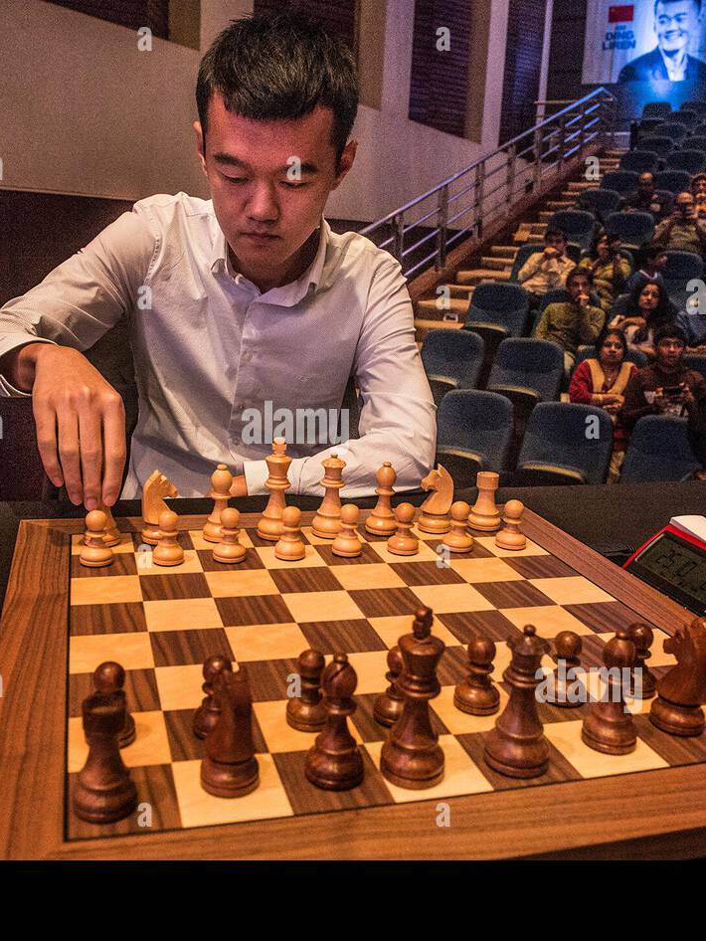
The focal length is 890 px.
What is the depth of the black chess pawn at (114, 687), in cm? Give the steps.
Endpoints: (106, 661), (122, 747)
Actual span ≈ 8.2 cm
Span in pixels = √((122 - 106)² + (747 - 661)²) = 87 px
Depth = focal length × actual span / span in pixels = 890 × 8.2 / 87 = 83.9 cm
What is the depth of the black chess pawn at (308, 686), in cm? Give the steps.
Endpoints: (306, 649), (306, 732)
Actual span ≈ 8.5 cm
Span in pixels = 732 - 649 = 83 px
Depth = focal length × actual span / span in pixels = 890 × 8.5 / 83 = 91.1 cm
